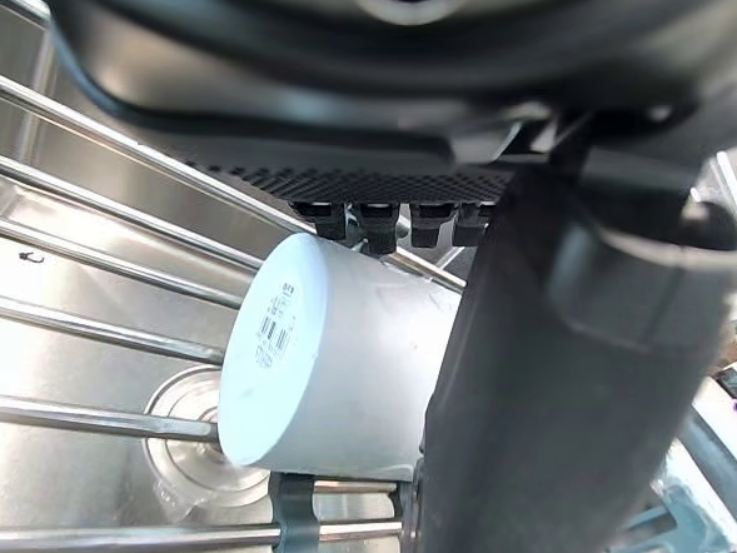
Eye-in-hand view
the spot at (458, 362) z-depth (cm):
5.9
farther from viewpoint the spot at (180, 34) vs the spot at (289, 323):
spot at (289, 323)
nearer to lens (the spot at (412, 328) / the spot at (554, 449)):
spot at (554, 449)
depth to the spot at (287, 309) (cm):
11.2
